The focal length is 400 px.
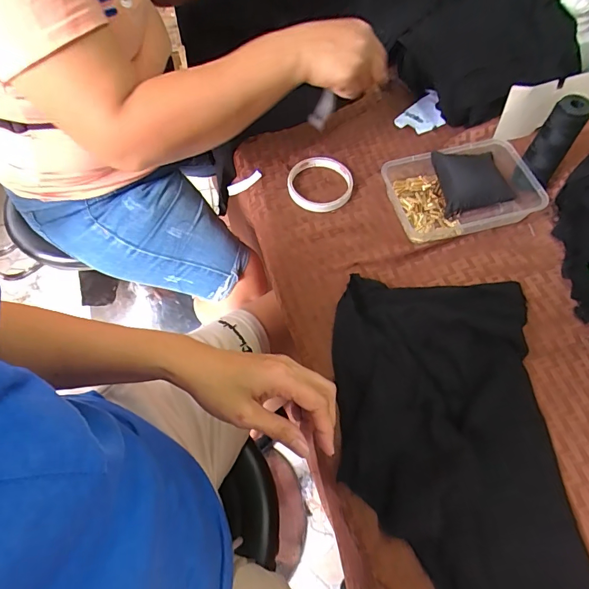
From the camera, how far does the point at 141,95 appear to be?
39.3 centimetres

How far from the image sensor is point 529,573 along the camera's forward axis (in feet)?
1.123

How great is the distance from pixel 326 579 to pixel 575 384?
2.382ft

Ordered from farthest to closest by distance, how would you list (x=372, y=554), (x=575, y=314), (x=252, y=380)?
(x=575, y=314), (x=372, y=554), (x=252, y=380)

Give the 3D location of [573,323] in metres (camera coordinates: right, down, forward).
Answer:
(0.314, 0.032, 0.448)

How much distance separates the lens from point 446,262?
19.45 inches

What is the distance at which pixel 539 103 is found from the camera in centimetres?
52.5

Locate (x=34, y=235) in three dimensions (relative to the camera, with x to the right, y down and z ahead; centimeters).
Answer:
(-48.6, -11.1, 74.3)

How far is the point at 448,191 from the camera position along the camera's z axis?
0.484m

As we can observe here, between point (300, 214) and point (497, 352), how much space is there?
0.279m

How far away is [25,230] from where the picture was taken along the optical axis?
2.411ft

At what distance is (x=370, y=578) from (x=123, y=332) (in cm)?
31.2

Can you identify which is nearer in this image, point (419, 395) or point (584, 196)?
point (419, 395)

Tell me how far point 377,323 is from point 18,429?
32.3cm

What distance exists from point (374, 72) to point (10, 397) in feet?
1.538

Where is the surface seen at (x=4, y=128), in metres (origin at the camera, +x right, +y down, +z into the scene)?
(-0.395, -0.226, 0.543)

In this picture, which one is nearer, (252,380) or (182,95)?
(252,380)

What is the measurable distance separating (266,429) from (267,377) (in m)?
0.048

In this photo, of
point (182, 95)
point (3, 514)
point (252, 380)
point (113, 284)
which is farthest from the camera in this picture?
point (113, 284)

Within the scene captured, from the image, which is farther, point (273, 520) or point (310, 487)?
point (310, 487)

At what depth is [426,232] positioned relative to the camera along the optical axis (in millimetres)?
491

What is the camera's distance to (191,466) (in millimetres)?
443

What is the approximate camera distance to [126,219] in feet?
2.136
